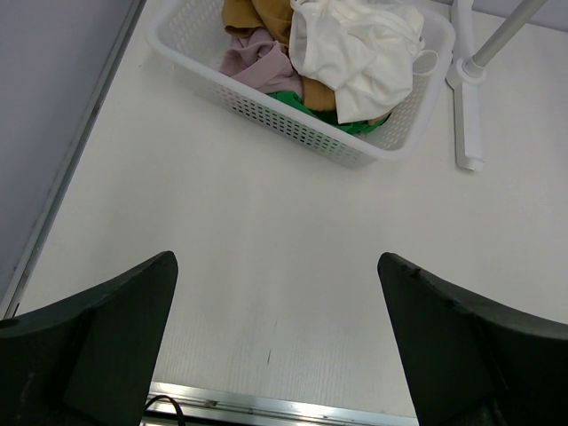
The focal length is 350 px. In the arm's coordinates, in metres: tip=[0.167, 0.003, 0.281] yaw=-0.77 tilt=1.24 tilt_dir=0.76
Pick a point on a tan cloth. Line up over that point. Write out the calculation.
Tan cloth: at (243, 15)
Going straight down, the gripper lands at: (252, 317)
Offset right in the picture ≈ -0.033 m
Offset up in the picture ≈ 0.360 m
Picture right, in the arm's axes = (cos(yaw), sin(yaw)) = (cos(-0.77), sin(-0.77)) = (0.718, -0.696)
Picture up, in the arm's axes = (-sin(yaw), cos(yaw)) = (0.696, 0.718)
Move = offset right × picture right + offset up × picture up = -0.033 × (0.718, -0.696) + 0.360 × (0.696, 0.718) = (0.227, 0.281) m
Goal = tip + move = (0.167, 0.003) + (0.227, 0.281) = (0.394, 0.284) m
Length of the move = √(0.227² + 0.281²) = 0.361 m
Lined up already (within 0.02 m)? 0.361 ≥ 0.02, so no
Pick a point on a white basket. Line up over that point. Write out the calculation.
White basket: at (186, 33)
Going straight down, the gripper lands at: (252, 317)
Offset right in the picture ≈ -0.106 m
Offset up in the picture ≈ 0.355 m
Picture right, in the arm's axes = (cos(yaw), sin(yaw)) = (cos(-0.77), sin(-0.77)) = (0.718, -0.696)
Picture up, in the arm's axes = (-sin(yaw), cos(yaw)) = (0.696, 0.718)
Move = offset right × picture right + offset up × picture up = -0.106 × (0.718, -0.696) + 0.355 × (0.696, 0.718) = (0.171, 0.329) m
Goal = tip + move = (0.167, 0.003) + (0.171, 0.329) = (0.338, 0.332) m
Length of the move = √(0.171² + 0.329²) = 0.371 m
Lined up already (within 0.02 m)? 0.371 ≥ 0.02, so no
